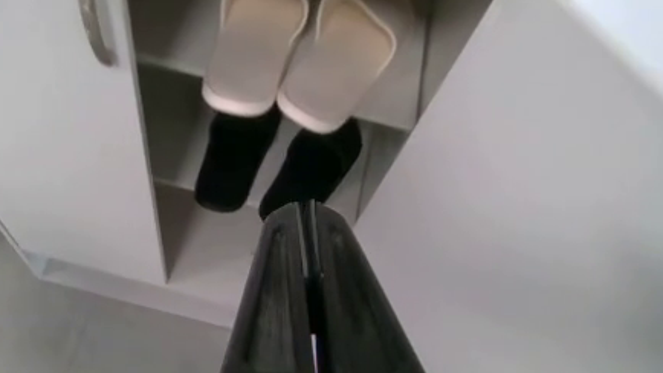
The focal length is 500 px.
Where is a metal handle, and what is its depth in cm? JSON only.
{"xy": [90, 5], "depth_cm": 39.3}
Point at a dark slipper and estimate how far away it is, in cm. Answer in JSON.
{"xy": [243, 135], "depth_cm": 76.2}
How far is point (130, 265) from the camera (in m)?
0.89
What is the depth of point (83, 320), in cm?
106.4
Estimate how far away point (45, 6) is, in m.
0.42
